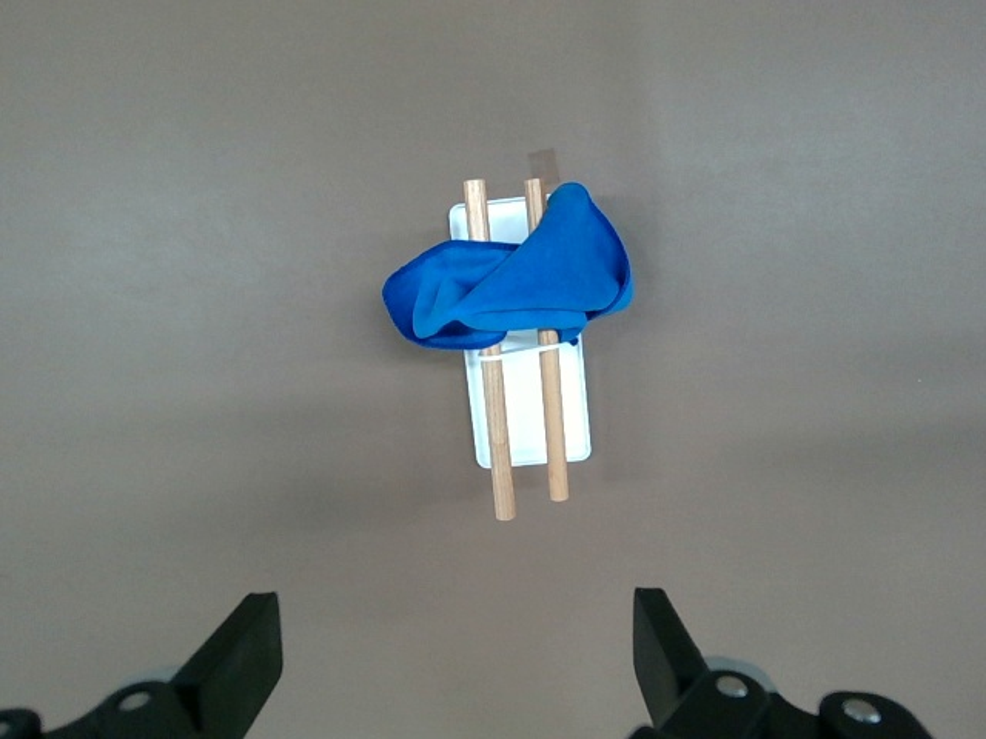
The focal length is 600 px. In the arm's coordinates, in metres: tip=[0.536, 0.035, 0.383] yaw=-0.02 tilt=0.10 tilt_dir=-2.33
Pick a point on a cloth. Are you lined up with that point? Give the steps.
Cloth: at (467, 293)
Going straight down, the gripper lands at: (508, 404)
Offset right in the image: about -0.023 m
Offset up in the image: about 0.080 m
Image right, in the arm's axes = (cos(yaw), sin(yaw)) = (cos(-0.02), sin(-0.02)) = (1.000, -0.020)
Image up, in the arm's axes = (-sin(yaw), cos(yaw)) = (0.020, 1.000)
Move = offset right * image right + offset up * image up = -0.023 * (1.000, -0.020) + 0.080 * (0.020, 1.000) = (-0.021, 0.080) m
Goal = tip + move = (0.536, 0.035) + (-0.021, 0.080) = (0.515, 0.115) m
Length of the move = sqrt((-0.021)^2 + 0.080^2) = 0.083 m
Lined up (within 0.02 m)? 0.083 >= 0.02, so no
